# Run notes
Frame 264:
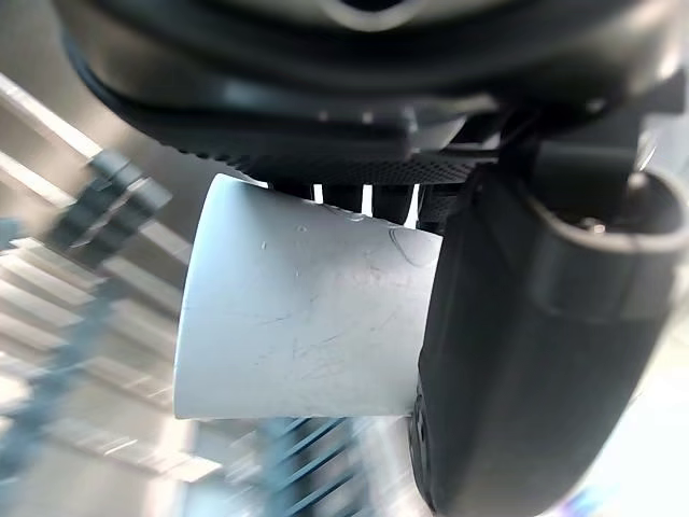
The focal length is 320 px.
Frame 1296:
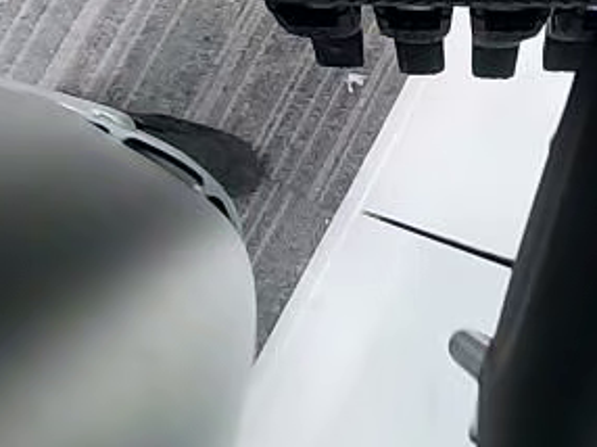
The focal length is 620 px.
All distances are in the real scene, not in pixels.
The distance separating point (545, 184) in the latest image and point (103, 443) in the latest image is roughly 12.0 centimeters.
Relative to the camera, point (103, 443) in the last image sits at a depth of 14.7 centimeters.
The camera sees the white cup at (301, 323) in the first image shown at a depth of 8.8 centimeters.
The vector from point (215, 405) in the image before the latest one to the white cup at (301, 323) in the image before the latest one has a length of 3.3 centimeters.
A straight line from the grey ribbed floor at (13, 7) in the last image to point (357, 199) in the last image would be 33.7 centimeters long.
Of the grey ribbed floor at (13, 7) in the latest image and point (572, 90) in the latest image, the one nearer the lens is point (572, 90) in the latest image.
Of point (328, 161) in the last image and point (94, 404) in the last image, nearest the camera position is point (94, 404) in the last image.
